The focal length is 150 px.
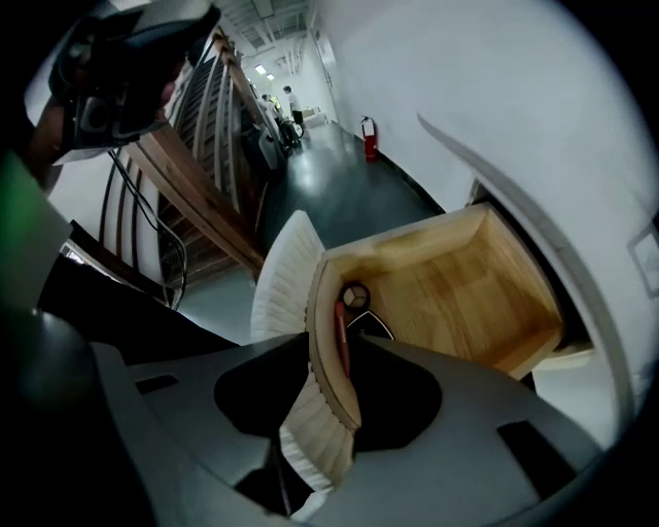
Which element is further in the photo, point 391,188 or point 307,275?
point 391,188

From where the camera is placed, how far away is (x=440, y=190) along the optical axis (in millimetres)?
798

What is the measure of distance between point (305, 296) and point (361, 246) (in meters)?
0.104

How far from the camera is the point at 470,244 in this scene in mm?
250

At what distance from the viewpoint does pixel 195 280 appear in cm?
120.6

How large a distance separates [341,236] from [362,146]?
1.626m

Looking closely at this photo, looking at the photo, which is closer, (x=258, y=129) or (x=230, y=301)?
(x=230, y=301)

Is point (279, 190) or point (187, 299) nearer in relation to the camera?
point (187, 299)

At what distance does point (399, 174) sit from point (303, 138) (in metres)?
2.687

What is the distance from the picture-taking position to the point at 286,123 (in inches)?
99.05

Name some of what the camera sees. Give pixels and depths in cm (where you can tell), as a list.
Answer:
- wooden stair rail (197, 176): 50.6 cm
- black compact (373, 324): 22.8 cm
- round dark pot (355, 297): 26.7 cm
- red stick (340, 339)
- drawer (463, 289): 22.1 cm

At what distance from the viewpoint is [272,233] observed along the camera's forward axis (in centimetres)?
130.4

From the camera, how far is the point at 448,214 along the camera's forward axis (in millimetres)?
194

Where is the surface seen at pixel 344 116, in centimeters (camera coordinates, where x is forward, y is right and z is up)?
(211.5, 27.8, 251.9)

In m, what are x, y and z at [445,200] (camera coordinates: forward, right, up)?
(0.778, 0.717, 0.369)

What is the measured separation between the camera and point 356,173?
1496 mm

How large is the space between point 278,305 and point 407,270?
237 millimetres

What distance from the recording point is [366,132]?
1.287 metres
